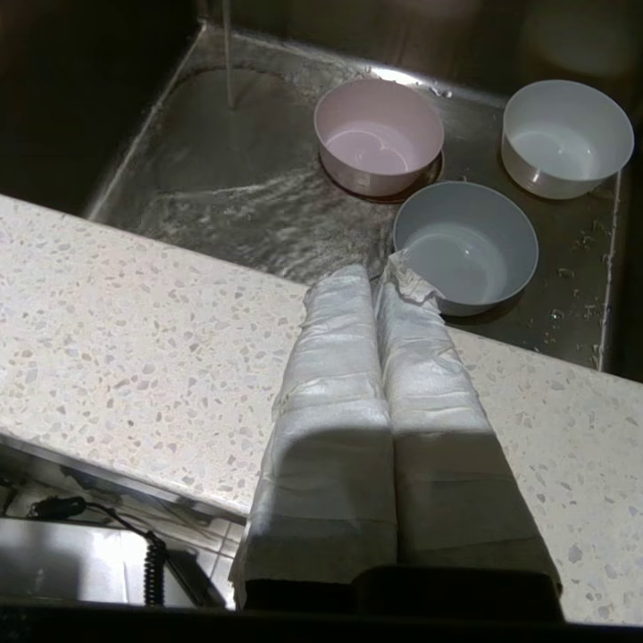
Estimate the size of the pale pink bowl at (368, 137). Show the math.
Real size ≈ 11.7 cm
Edge pixels: (318, 137), (443, 137)
Size in pixels = 443 - 318 = 125 px
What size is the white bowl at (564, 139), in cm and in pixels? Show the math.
Real size ≈ 11.2 cm
Edge pixels: (503, 139), (633, 139)
Size in pixels = 633 - 503 = 130 px
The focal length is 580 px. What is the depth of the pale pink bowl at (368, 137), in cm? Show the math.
Distance = focal length * real size / size in pixels = 580 * 11.7 / 125 = 54.3 cm
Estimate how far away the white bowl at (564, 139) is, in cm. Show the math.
Distance = focal length * real size / size in pixels = 580 * 11.2 / 130 = 50.0 cm
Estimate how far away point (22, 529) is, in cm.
76.2
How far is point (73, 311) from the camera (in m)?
0.237
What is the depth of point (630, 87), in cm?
53.8
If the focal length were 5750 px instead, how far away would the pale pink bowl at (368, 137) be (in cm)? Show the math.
Distance = focal length * real size / size in pixels = 5750 * 11.7 / 125 = 538.2 cm
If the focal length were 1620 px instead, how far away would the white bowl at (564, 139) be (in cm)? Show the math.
Distance = focal length * real size / size in pixels = 1620 * 11.2 / 130 = 139.6 cm
